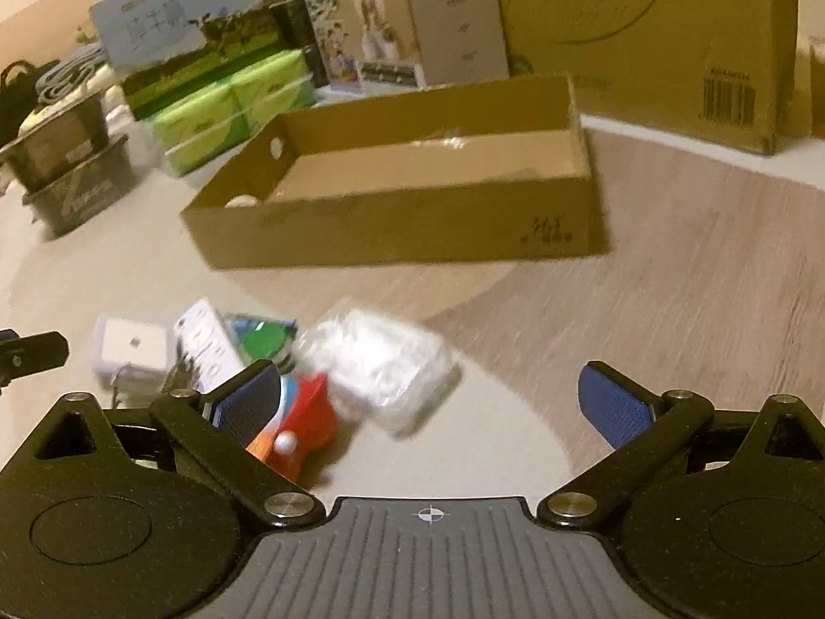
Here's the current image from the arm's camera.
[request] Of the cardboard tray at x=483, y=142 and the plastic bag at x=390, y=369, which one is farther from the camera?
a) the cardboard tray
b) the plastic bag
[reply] a)
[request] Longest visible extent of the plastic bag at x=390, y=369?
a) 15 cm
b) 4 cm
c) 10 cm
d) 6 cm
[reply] c)
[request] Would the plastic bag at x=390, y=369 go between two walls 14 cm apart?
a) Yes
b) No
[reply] a)
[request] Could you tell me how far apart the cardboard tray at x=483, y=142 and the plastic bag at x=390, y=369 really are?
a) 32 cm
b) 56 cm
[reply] a)
